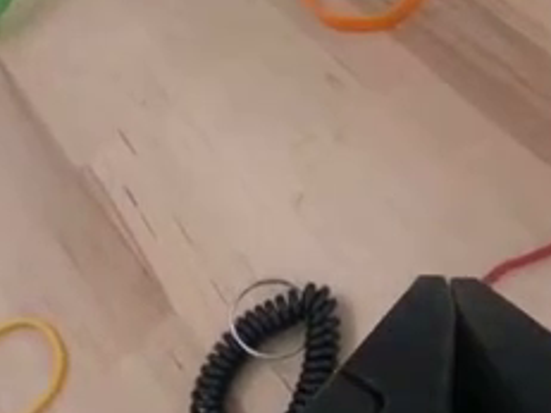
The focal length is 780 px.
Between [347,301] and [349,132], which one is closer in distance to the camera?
[347,301]

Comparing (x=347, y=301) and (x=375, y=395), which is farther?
(x=347, y=301)

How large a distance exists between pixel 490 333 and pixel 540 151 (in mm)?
146

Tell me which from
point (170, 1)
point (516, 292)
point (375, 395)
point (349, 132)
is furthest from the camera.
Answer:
point (170, 1)

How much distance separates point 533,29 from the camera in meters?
0.23

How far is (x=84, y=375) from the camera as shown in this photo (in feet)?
0.84

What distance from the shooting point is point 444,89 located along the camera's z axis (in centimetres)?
23.8

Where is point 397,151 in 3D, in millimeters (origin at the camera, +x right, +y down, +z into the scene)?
(38, -17, 237)

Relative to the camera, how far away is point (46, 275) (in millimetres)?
279

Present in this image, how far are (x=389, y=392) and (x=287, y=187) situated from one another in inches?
7.11

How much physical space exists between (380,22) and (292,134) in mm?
48

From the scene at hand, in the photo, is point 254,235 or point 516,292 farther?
point 254,235

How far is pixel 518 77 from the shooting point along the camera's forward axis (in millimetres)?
228

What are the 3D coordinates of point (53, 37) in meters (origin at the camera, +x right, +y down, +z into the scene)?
(-0.089, -0.069, 0.328)

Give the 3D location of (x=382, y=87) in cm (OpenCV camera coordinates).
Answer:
(3.5, -3.9, 24.8)

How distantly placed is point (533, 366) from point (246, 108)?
0.671 feet

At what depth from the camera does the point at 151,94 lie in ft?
0.96

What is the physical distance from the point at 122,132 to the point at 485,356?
8.91 inches

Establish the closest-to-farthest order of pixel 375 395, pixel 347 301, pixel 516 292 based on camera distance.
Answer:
pixel 375 395, pixel 516 292, pixel 347 301

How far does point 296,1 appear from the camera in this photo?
279mm

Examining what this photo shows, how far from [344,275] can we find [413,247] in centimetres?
2.2

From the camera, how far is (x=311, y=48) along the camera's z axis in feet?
0.88

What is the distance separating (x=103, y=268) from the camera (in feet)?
0.88
